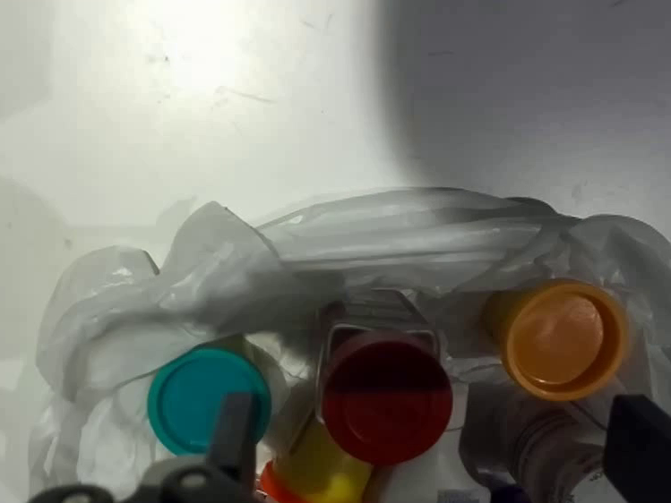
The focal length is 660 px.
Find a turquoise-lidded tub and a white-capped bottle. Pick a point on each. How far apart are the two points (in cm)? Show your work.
Turquoise-lidded tub: pixel (199, 404), depth ≈ 26.9 cm
White-capped bottle: pixel (584, 496), depth ≈ 25.7 cm
Difference across the image ≈ 15.6 cm
Depth difference = 26.9 - 25.7 = 1.2 cm
Total distance = sqrt(difference across the image^2 + depth difference^2) = sqrt(15.6^2 + 1.2^2) = 15.6 cm
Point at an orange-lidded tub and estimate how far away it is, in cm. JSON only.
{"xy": [562, 340], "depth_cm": 27.2}
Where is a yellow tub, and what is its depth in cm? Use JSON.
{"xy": [320, 475], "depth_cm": 29.2}
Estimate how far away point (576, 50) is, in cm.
29.2
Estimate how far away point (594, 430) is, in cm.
27.9
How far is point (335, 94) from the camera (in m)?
0.295
